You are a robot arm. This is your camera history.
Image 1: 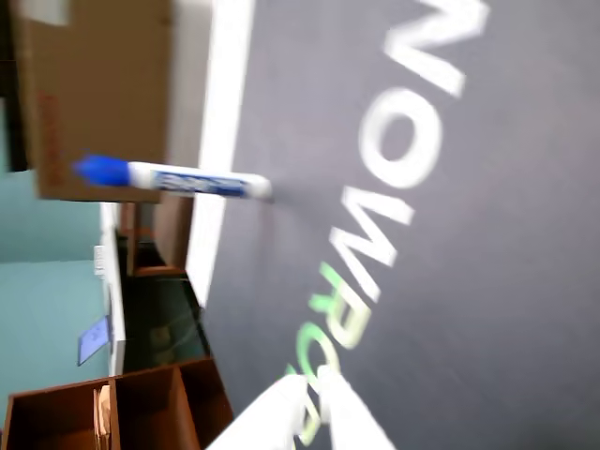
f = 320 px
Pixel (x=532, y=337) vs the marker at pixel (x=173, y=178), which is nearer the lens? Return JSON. {"value": "pixel (x=532, y=337)"}
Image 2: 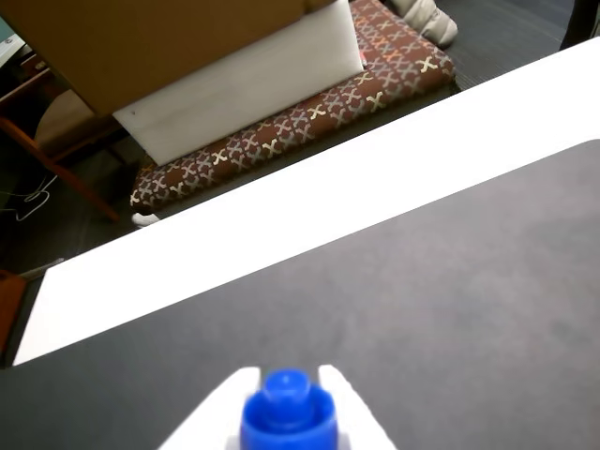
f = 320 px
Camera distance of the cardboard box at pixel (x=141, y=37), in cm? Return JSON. {"value_cm": 44}
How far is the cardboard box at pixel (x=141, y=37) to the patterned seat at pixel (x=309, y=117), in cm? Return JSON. {"value_cm": 26}
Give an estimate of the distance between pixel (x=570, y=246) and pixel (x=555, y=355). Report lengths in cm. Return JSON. {"value_cm": 5}
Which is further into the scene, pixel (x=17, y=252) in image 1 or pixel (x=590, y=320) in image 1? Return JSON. {"value": "pixel (x=17, y=252) in image 1"}
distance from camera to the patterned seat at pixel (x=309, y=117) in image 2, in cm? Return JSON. {"value_cm": 53}
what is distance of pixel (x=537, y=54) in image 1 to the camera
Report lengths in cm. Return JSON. {"value_cm": 10}
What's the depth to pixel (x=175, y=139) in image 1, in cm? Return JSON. {"value_cm": 68}
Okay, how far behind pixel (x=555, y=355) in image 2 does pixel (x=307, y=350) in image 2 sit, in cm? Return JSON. {"value_cm": 3}
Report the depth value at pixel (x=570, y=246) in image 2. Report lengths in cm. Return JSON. {"value_cm": 14}
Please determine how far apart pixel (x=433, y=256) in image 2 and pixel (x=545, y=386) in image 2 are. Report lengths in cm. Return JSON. {"value_cm": 6}
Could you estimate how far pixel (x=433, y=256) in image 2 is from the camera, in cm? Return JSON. {"value_cm": 16}
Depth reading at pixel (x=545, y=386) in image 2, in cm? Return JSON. {"value_cm": 11}
